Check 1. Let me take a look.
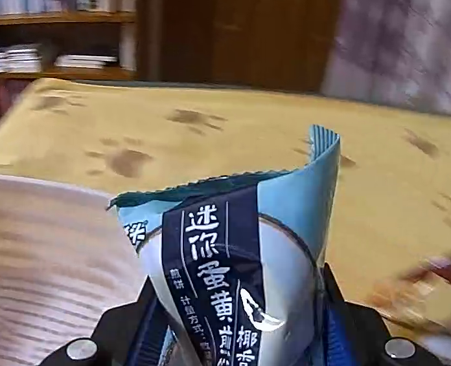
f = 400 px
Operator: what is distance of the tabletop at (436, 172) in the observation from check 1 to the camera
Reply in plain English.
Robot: Estimated at 42.8 cm.
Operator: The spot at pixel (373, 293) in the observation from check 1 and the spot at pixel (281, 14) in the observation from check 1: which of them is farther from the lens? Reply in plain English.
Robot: The spot at pixel (281, 14) in the observation from check 1.
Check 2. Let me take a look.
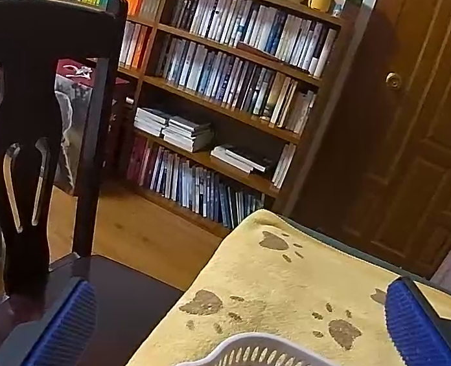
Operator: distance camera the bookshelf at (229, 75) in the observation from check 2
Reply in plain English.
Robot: Approximately 172.0 cm.
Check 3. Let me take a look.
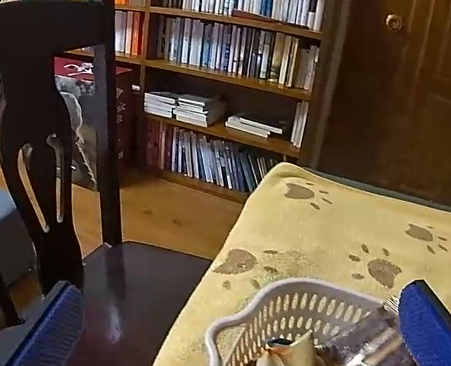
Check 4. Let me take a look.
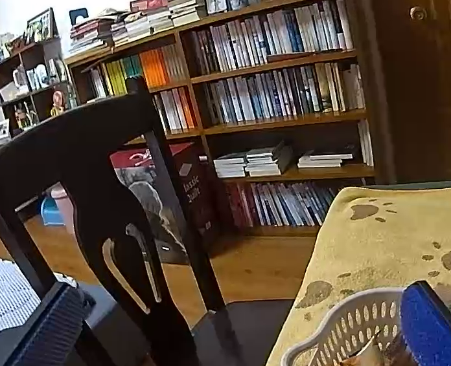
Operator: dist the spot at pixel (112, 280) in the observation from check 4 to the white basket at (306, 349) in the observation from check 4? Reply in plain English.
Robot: About 49.6 cm.
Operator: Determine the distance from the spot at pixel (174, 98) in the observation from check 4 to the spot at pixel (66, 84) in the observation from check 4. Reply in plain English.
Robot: Approximately 90.5 cm.
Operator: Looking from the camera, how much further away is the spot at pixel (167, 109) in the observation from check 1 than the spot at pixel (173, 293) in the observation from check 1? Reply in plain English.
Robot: Around 37.9 cm deeper.
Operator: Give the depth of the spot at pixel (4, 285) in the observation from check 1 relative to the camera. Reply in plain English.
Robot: The spot at pixel (4, 285) in the observation from check 1 sits about 23.8 cm away.
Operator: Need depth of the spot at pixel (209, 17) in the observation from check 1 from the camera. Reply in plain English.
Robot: Roughly 166.6 cm.
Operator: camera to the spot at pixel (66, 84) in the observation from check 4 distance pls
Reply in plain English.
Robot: Roughly 241.3 cm from the viewpoint.
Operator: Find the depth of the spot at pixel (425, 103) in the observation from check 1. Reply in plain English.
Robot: I'd estimate 113.3 cm.
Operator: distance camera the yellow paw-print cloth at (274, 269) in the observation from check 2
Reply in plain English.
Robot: It's about 45.7 cm away.
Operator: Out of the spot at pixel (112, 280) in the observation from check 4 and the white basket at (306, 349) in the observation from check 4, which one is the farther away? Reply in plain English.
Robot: That would be the spot at pixel (112, 280) in the observation from check 4.
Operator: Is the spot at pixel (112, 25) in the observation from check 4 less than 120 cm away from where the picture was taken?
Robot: No
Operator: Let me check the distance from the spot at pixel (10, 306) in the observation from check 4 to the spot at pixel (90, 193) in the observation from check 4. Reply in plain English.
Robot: They're about 78.1 cm apart.
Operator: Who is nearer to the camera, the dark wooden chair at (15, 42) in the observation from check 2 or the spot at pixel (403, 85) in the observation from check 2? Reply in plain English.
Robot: The closer one is the dark wooden chair at (15, 42) in the observation from check 2.
